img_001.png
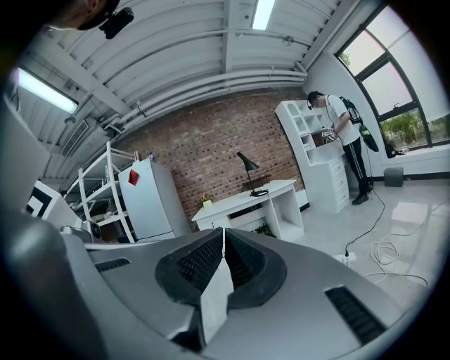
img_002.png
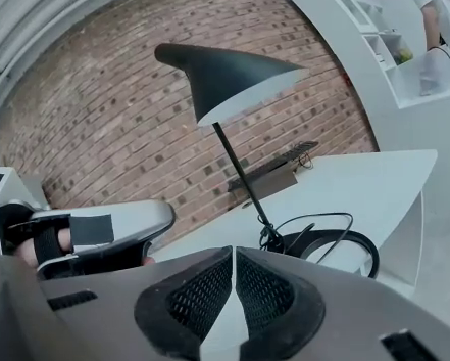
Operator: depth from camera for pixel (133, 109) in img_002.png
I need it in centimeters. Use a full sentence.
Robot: From the lens, pixel (133, 109) in img_002.png is about 69 cm away.
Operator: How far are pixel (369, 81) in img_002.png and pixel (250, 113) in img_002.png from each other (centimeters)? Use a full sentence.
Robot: Pixel (369, 81) in img_002.png and pixel (250, 113) in img_002.png are 79 cm apart.
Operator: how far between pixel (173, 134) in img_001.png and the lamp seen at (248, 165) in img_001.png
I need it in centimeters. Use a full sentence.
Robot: The segment joining pixel (173, 134) in img_001.png and the lamp seen at (248, 165) in img_001.png has a length of 137 cm.
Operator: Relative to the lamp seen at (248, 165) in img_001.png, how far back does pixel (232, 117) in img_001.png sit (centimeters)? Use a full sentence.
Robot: The camera's distance to pixel (232, 117) in img_001.png is greater than its distance to the lamp seen at (248, 165) in img_001.png by 58 cm.
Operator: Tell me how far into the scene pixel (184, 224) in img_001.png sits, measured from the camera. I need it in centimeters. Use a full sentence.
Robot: The camera is separated from pixel (184, 224) in img_001.png by 136 cm.
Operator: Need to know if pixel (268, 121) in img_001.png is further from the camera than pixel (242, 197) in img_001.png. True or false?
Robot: True.
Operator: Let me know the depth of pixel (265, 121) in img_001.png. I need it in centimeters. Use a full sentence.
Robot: The camera sees pixel (265, 121) in img_001.png at a depth of 167 cm.
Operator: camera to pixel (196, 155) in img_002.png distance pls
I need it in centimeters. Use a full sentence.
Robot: Seen from the camera, pixel (196, 155) in img_002.png lies at a depth of 74 cm.
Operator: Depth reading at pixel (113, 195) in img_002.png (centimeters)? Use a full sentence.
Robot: The picture puts pixel (113, 195) in img_002.png at a depth of 71 cm.
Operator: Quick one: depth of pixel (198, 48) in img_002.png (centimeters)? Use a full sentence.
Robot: The camera's distance to pixel (198, 48) in img_002.png comes out to 17 cm.
